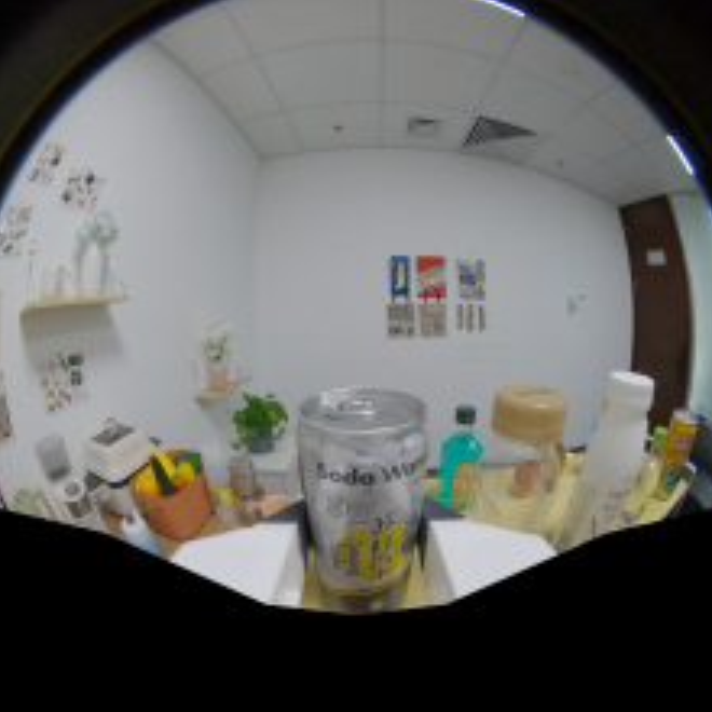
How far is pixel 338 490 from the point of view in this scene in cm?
8.7

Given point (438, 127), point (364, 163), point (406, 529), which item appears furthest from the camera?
point (364, 163)

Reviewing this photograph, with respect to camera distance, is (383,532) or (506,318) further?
(506,318)

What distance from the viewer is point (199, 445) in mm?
1174

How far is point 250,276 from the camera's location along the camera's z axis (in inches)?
72.22

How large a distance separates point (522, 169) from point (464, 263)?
44.95 inches

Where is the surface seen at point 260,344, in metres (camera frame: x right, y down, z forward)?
(-0.694, -0.084, 1.980)

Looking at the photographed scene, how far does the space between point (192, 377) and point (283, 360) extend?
2.823 feet

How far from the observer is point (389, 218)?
1.799 m

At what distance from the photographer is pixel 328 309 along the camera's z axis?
1.914 m

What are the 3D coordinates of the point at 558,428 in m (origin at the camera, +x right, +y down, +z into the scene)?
(0.090, 0.032, 0.099)

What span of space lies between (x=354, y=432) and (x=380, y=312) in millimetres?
1849

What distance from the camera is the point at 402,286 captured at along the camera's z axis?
6.110ft

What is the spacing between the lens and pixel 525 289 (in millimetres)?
1808

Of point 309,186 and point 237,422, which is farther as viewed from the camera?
point 309,186

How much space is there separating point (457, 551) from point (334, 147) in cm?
230.8

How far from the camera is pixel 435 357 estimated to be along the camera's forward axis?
75.52 inches

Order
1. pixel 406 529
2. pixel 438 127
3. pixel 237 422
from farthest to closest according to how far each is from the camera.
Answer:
pixel 438 127 > pixel 237 422 > pixel 406 529

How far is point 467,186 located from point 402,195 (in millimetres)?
524

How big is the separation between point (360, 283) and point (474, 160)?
55.33 inches

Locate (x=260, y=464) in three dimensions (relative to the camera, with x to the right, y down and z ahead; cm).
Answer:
(-44.6, 50.5, 120.0)

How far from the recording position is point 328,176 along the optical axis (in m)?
1.771

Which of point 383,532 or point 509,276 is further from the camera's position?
point 509,276
